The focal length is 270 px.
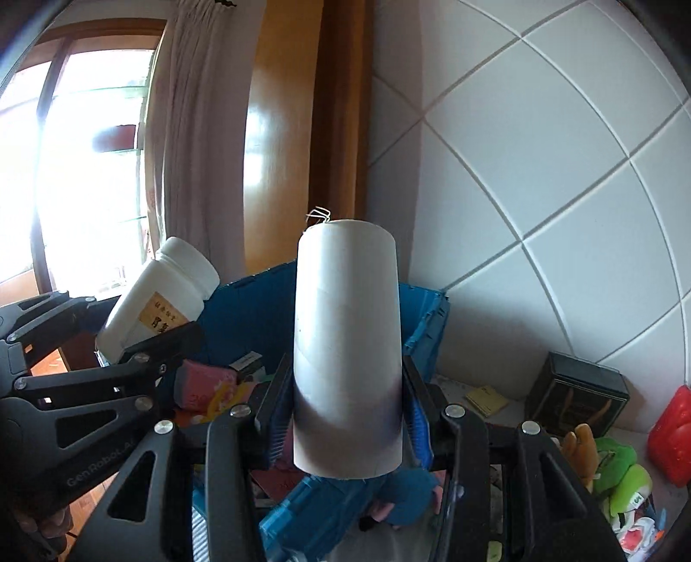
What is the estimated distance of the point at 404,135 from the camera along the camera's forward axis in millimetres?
634

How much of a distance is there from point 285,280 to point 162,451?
2.064ft

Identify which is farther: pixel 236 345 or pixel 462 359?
pixel 462 359

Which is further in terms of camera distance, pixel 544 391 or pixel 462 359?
pixel 462 359

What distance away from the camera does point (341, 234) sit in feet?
0.352

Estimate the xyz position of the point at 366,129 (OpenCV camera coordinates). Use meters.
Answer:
(0.058, -0.441, 0.616)

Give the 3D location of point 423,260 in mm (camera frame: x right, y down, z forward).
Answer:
(219, -91, 720)

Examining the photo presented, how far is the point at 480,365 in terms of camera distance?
2.285 feet

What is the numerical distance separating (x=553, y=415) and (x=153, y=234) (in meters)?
1.637

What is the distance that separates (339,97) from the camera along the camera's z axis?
58.3cm

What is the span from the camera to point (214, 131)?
43.99 inches

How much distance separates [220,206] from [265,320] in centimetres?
92.9

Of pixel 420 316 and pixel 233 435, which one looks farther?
pixel 420 316

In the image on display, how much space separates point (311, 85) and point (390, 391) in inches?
30.51

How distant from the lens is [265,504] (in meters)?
0.299

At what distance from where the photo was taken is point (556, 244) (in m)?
0.494

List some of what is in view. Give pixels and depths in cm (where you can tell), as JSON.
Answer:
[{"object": "dark box", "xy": [578, 398]}, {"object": "bottle", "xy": [159, 294]}, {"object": "crate", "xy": [425, 320], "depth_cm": 42.7}, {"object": "white cardboard tube", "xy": [347, 346], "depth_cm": 9.5}]

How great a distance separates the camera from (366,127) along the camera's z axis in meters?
0.617
